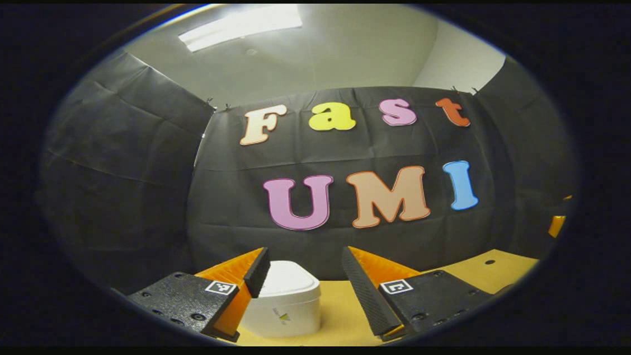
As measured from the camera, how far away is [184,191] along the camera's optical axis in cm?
72.6

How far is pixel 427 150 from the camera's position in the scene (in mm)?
656

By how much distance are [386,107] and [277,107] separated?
62.5cm

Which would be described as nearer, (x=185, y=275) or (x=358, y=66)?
(x=185, y=275)

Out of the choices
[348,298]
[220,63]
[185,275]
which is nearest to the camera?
[185,275]

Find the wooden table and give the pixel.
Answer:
(340, 320)

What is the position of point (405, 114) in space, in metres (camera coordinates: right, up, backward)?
(0.452, 0.353, -0.743)

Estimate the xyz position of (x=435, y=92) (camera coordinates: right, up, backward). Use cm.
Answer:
(66.3, 52.4, -68.6)

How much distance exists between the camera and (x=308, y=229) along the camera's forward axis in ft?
2.32

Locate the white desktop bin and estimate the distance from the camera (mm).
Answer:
[285, 303], 234 mm

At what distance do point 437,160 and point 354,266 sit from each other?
73.7 centimetres

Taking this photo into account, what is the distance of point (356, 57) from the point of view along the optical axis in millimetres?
1767

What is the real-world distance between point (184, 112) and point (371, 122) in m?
1.04

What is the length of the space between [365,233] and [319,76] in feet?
7.75

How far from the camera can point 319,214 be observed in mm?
704

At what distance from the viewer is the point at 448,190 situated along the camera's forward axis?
0.59 m

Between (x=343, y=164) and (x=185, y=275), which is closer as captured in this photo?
(x=185, y=275)

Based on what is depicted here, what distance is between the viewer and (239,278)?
0.276 ft

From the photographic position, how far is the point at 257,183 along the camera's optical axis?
2.580ft
